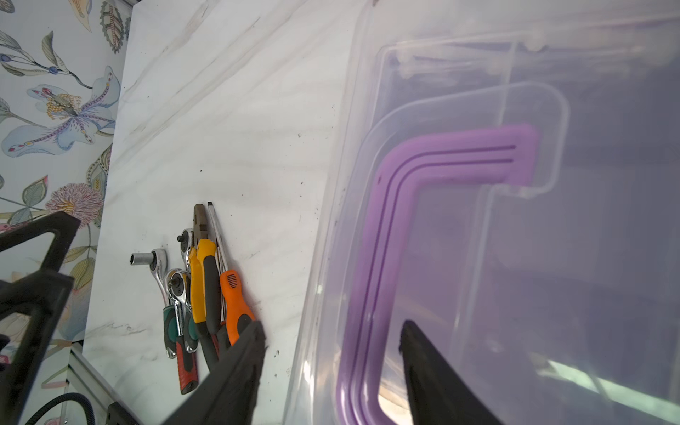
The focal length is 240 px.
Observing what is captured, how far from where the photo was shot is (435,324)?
0.193 m

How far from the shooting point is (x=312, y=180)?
262 millimetres

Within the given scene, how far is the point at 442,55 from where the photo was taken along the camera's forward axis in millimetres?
209

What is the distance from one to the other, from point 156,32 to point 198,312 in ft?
1.623

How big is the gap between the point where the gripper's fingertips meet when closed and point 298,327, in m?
0.182

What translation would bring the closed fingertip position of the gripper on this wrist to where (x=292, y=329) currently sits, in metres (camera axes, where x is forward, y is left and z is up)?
(0.164, 0.041, -0.080)

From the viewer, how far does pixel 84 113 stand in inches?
20.04

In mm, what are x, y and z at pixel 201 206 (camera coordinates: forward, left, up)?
(339, 184, -7)

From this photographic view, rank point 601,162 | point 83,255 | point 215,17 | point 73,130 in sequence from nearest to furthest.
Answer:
point 601,162 < point 215,17 < point 73,130 < point 83,255

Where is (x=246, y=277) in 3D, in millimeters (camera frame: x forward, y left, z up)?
(297, 105, -90)

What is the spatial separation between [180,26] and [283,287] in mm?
460

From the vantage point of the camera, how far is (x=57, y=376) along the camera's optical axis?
513 mm

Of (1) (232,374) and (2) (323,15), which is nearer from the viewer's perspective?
(1) (232,374)

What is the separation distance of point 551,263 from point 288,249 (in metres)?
0.227

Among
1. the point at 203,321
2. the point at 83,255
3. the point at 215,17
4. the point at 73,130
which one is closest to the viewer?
the point at 203,321

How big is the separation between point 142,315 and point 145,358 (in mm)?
63

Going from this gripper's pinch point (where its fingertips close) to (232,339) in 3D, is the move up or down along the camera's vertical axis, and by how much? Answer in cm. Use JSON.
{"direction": "down", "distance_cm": 9.2}

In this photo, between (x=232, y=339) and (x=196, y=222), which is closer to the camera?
(x=232, y=339)

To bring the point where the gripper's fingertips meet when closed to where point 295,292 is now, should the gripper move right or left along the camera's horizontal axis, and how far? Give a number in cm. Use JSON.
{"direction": "left", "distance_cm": 3.7}

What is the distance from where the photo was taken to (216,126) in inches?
13.72

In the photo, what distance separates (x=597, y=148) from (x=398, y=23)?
0.185m

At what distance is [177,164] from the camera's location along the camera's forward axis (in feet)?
1.273

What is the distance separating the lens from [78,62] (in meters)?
0.492

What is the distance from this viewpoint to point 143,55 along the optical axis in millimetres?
474

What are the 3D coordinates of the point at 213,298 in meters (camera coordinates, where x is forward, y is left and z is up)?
(0.281, 0.139, -0.108)

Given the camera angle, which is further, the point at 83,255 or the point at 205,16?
the point at 83,255

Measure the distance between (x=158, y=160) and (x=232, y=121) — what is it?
18.8 cm
